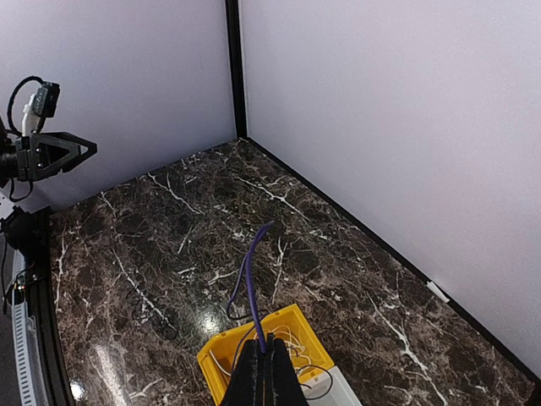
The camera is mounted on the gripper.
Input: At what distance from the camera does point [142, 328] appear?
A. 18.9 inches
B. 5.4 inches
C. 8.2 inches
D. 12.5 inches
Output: A.
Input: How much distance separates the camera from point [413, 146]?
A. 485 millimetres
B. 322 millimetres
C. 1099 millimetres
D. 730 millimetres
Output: A.
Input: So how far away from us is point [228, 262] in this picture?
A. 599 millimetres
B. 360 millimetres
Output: A.
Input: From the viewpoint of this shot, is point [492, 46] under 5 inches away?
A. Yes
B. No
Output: B.
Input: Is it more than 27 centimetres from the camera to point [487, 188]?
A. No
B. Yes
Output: B.
